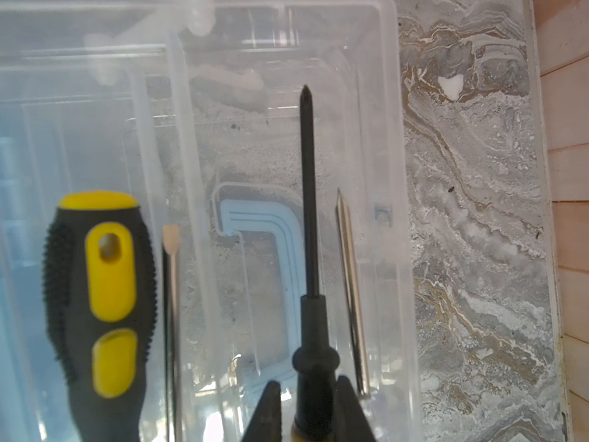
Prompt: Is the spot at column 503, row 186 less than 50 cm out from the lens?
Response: Yes.

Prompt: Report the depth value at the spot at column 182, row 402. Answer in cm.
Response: I'd estimate 21.0 cm.

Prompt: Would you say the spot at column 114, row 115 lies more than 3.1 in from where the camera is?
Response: Yes.

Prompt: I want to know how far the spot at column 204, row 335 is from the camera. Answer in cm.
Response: It's 20.9 cm away.

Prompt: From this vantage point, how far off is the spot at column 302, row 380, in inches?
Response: Looks like 3.6 in.

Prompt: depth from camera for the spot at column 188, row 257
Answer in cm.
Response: Close to 20.4 cm.

